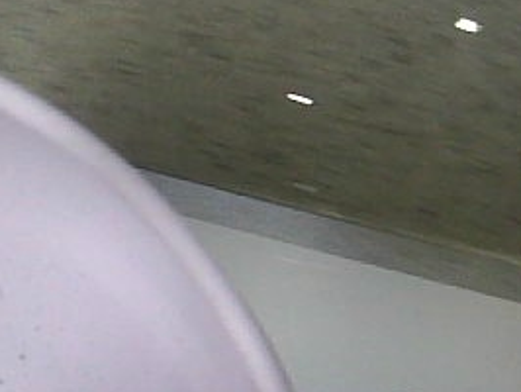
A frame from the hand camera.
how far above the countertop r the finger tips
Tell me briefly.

The tips are 0.154 m up.

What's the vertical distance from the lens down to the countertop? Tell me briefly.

It's 0.278 m up.

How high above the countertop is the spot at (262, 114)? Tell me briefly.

It's 0.000 m up.

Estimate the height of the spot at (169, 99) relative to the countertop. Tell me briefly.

Its height is 0.000 m.

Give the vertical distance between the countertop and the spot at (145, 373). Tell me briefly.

It's 0.129 m up.

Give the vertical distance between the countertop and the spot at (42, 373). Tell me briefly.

Its height is 0.126 m.

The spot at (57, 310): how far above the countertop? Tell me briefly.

It's 0.132 m up.

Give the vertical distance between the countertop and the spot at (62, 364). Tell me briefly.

Its height is 0.127 m.

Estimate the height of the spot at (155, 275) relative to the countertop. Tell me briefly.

Its height is 0.139 m.

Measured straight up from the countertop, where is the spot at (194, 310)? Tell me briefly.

Its height is 0.139 m.

